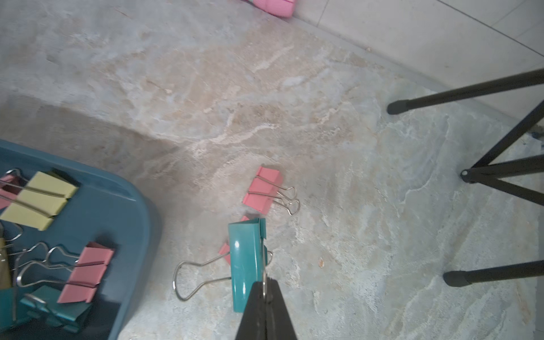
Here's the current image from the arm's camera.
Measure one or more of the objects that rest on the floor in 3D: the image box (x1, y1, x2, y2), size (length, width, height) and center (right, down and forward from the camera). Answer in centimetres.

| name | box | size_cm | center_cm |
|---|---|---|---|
| pink object | [57, 242, 114, 303] | [5.7, 2.5, 2.0] | [-18.8, 10.0, 18.6] |

